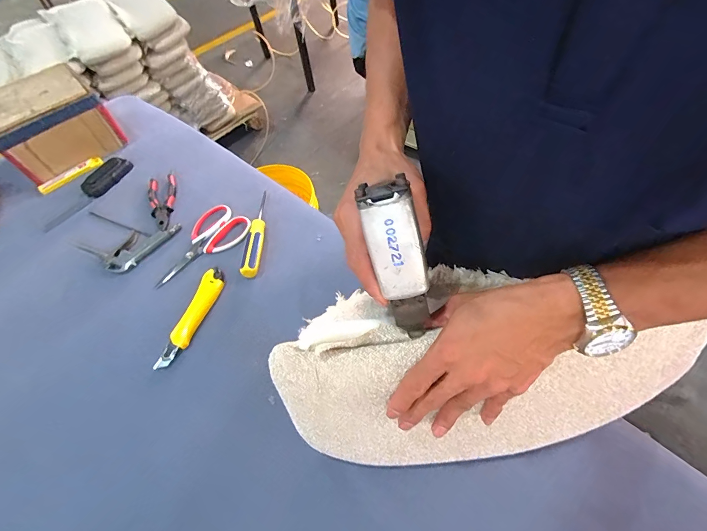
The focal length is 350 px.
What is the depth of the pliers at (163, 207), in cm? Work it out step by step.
Opposite edges: (167, 175), (167, 228)
Physical span parallel to the image plane ≈ 10.7 cm
Span in pixels = 228 - 175 = 53 px
Depth = focal length × physical span / span in pixels = 350 × 10.7 / 53 = 70.7 cm
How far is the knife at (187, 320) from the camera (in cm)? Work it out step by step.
Opposite edges: (220, 270), (163, 369)
Physical span parallel to the image plane ≈ 17.8 cm
Span in pixels = √((220 - 163)² + (369 - 270)²) = 114 px
Depth = focal length × physical span / span in pixels = 350 × 17.8 / 114 = 54.6 cm
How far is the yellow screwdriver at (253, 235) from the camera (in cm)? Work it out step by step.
Opposite edges: (266, 191), (246, 278)
Physical span parallel to the image plane ≈ 16.0 cm
Span in pixels = √((266 - 246)² + (278 - 191)²) = 89 px
Depth = focal length × physical span / span in pixels = 350 × 16.0 / 89 = 62.9 cm
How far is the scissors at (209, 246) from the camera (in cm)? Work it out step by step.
Opposite edges: (156, 285), (247, 233)
Physical span parallel to the image plane ≈ 18.9 cm
Span in pixels = √((247 - 156)² + (285 - 233)²) = 105 px
Depth = focal length × physical span / span in pixels = 350 × 18.9 / 105 = 63.0 cm
